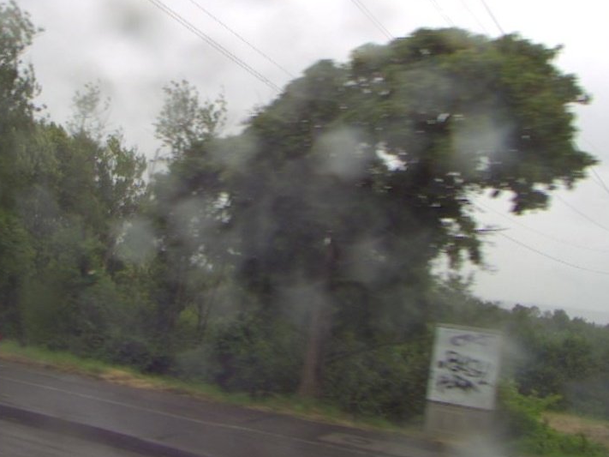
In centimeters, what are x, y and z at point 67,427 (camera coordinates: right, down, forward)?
(-252, 205, 869)

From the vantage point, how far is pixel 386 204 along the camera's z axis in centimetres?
1109

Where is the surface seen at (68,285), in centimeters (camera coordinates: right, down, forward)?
(-484, 111, 1695)

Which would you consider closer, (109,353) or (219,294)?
(109,353)

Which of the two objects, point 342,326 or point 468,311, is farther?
point 468,311

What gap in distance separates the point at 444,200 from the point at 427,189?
25 centimetres

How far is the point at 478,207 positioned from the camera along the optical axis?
12442 mm

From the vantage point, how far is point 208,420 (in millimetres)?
10164

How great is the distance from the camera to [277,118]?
1055 cm

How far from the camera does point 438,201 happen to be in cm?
1060

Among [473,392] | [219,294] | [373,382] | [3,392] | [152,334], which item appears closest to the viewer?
[3,392]

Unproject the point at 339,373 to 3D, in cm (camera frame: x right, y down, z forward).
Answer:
(70, 295, 1810)

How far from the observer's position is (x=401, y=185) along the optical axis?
10899mm

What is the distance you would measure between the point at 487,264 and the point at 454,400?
2515 millimetres

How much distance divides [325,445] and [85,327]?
26.8ft

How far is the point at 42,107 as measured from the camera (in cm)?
2192

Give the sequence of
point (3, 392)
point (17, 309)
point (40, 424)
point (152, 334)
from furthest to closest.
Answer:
point (17, 309)
point (152, 334)
point (40, 424)
point (3, 392)

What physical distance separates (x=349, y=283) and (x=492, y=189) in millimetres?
2151

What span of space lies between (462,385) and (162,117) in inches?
502

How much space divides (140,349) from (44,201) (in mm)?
22560

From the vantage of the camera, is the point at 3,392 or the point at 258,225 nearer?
the point at 3,392

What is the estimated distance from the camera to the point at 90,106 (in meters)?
21.6

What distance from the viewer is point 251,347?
1571cm
